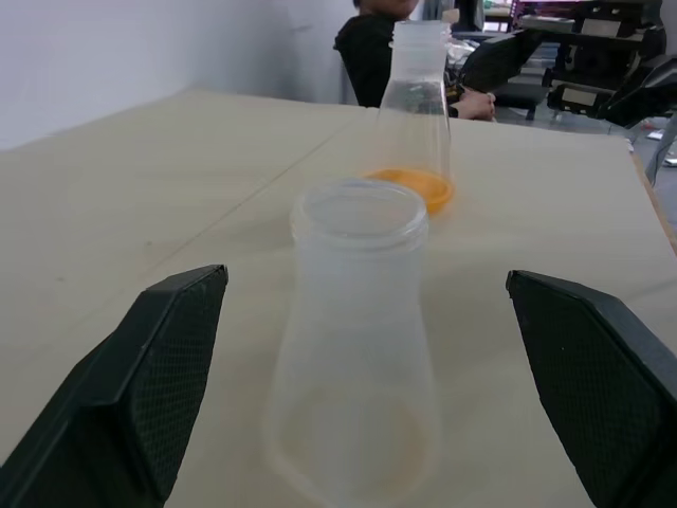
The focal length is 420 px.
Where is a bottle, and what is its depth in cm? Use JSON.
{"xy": [421, 44], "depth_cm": 29.4}
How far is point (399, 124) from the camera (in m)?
0.333
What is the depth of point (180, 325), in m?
0.072
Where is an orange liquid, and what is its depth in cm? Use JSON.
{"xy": [436, 189], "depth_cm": 37.4}
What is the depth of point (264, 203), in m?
0.421
